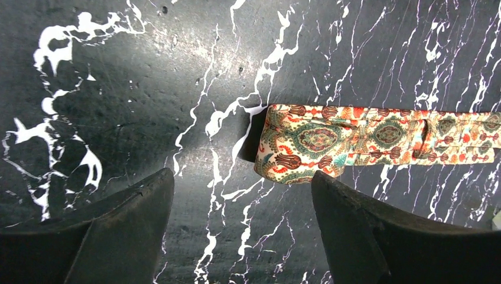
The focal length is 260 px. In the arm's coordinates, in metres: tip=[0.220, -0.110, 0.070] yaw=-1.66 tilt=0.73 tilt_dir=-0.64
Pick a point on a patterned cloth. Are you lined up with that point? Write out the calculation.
Patterned cloth: at (324, 138)
Going straight down, the gripper lands at: (211, 149)
Error right in the picture ≈ 0.068 m
Error up in the picture ≈ 0.012 m
Picture right, in the arm's axes = (cos(yaw), sin(yaw)) = (cos(-1.66), sin(-1.66)) = (-0.089, -0.996)
Picture up, in the arm's axes = (-sin(yaw), cos(yaw)) = (0.996, -0.089)
Move = error right · picture right + error up · picture up = 0.068 · (-0.089, -0.996) + 0.012 · (0.996, -0.089) = (0.006, -0.069) m
New position = tip + move = (0.220, -0.110) + (0.006, -0.069) = (0.226, -0.179) m
Length of the move = √(0.006² + (-0.069)²) = 0.069 m
Lined up (within 0.02 m)? 0.069 ≥ 0.02, so no
